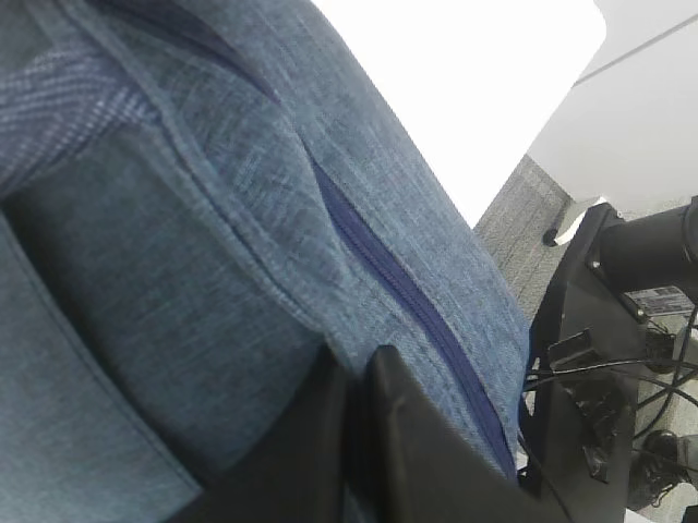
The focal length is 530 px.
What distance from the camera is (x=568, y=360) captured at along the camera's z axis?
0.501 meters

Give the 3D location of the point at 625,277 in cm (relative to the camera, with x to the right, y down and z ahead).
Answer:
(26.2, 3.2, 51.4)

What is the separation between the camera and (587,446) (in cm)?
50.7

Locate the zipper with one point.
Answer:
(405, 295)

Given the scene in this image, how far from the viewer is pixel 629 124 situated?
1.261 metres

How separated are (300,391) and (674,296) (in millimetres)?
511

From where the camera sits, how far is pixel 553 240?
1.519m

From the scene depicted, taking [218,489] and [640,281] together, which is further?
[640,281]

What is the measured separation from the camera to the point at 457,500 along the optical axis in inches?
2.55

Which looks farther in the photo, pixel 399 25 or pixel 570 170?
pixel 570 170

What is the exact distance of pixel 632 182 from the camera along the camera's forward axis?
1.419 m

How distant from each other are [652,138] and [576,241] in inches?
35.96

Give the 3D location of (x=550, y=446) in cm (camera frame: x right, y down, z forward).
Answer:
(18.1, 18.3, 48.9)

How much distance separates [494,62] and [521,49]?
48mm

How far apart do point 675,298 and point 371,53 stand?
361 millimetres

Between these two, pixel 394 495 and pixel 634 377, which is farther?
pixel 634 377

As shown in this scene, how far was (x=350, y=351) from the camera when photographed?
0.348ft

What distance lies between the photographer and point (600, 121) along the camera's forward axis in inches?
50.55
